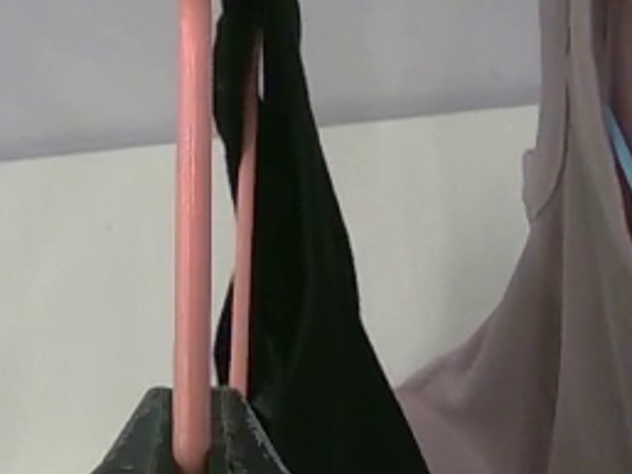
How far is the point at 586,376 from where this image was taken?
37.5 centimetres

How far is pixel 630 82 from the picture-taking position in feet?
0.909

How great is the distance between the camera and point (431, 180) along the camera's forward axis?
72.4 cm

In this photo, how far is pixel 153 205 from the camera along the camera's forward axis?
766 mm

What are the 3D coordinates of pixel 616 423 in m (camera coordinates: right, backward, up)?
(0.109, -0.361, -0.069)

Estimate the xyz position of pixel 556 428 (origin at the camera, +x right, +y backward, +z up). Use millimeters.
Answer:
(104, -429, -84)

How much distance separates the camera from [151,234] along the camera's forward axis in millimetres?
752

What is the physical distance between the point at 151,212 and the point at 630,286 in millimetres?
512

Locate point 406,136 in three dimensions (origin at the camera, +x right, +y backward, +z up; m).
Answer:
(0.068, -0.747, 0.076)

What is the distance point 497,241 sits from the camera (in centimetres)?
68.9

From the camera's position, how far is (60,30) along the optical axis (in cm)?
68.9

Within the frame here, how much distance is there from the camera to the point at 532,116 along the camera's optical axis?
0.733 m

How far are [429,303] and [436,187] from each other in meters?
0.094

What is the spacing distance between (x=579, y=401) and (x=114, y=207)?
18.72 inches

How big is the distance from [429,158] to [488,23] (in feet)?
0.360

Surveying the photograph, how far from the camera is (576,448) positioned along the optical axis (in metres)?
0.413

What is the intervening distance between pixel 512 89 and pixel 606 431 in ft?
1.336
